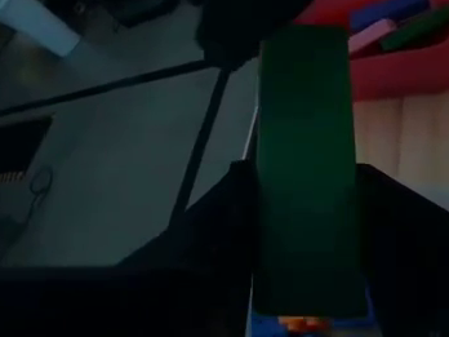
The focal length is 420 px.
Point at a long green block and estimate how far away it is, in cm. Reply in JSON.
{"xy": [307, 280], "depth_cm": 9.4}
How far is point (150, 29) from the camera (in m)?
2.772
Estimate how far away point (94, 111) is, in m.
2.574
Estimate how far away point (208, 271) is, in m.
0.055
